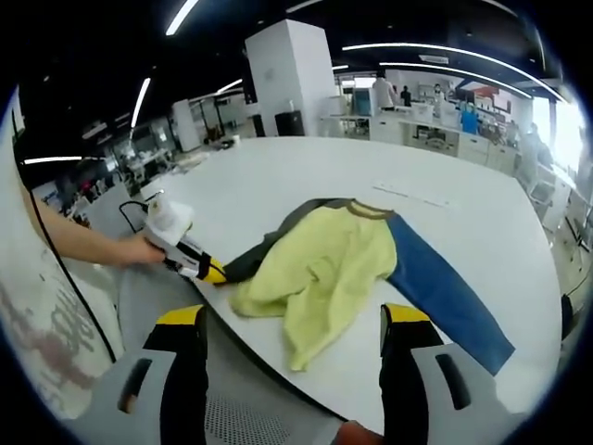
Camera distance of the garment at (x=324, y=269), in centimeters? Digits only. 36.5
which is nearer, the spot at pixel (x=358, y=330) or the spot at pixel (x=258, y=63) spot at pixel (x=358, y=330)
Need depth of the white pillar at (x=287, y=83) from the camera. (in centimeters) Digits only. 248.7
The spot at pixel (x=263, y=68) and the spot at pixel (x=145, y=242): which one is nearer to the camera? spot at pixel (x=145, y=242)
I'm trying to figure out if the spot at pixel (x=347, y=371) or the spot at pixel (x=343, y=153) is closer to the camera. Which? spot at pixel (x=347, y=371)
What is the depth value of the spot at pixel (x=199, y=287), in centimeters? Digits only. 38.5
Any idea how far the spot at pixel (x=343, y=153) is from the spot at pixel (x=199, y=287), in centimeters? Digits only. 87.3
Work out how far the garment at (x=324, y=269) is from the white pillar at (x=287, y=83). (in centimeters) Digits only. 309.6
